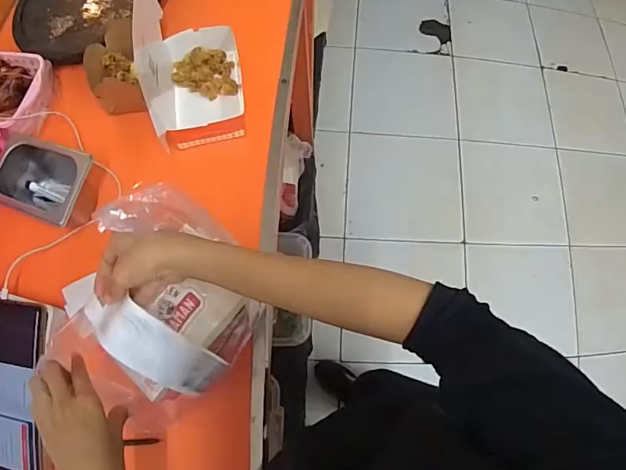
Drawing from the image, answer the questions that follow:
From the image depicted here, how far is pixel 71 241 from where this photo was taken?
0.721 metres

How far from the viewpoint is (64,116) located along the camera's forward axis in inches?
28.53

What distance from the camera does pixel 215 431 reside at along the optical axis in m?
0.579

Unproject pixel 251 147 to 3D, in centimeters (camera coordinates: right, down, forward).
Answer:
(-9.5, -13.2, 72.2)

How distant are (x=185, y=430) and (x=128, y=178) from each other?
1.262 ft

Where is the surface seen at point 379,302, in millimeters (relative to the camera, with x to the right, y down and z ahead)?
(51, 53, 366)

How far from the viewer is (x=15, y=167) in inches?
24.82

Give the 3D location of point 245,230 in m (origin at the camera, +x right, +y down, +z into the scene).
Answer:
(-0.107, -0.007, 0.746)

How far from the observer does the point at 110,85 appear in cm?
71.9

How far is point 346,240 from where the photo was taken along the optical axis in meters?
1.565

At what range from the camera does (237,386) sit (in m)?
0.612

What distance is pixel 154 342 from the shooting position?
43.1 cm

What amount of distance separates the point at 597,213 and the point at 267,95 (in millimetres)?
1462

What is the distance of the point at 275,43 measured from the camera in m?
0.768
